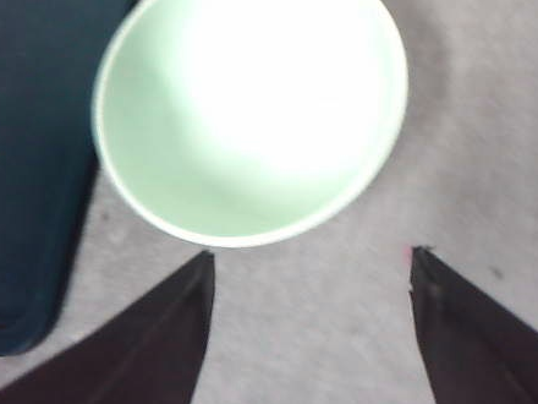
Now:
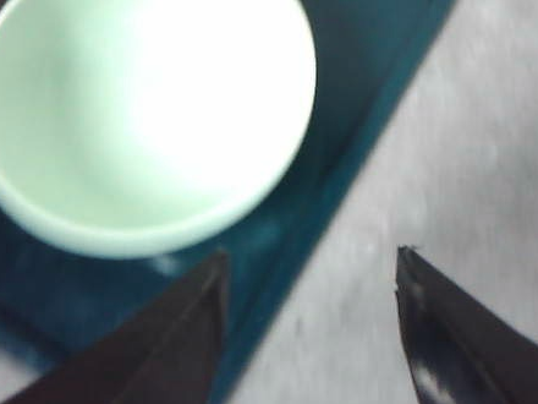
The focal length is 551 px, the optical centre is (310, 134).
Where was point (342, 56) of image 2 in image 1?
[79, 2]
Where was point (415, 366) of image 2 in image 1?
on the gripper
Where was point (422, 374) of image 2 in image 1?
on the gripper
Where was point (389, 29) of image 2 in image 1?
out of view
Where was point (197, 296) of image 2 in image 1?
on the gripper
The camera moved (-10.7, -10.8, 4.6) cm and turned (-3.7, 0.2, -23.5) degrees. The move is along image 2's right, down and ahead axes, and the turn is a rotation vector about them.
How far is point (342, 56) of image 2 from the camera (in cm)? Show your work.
Same point in image 1: (79, 2)
Lens distortion: small
Corrected for the turn = (79, 2) rotated by (3.7, -0.2, 23.5) degrees = (152, -120)
Parallax in x = 152 − 342 = -190 px
Pixels from centre = 152 − 310 = -158 px
Depth = (focal length × move right − pixels from centre × move ahead) ÷ parallax = (551 × (-10.7) − (-158) × 4.6) ÷ (-190) = (-5895.7 − (-726.8)) ÷ (-190) = -5168.9 ÷ (-190) = 27.2 cm
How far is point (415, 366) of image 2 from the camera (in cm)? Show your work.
Same point in image 1: it moves with the camera, so can't triangulate
Estimated depth ≈ 10.7 cm
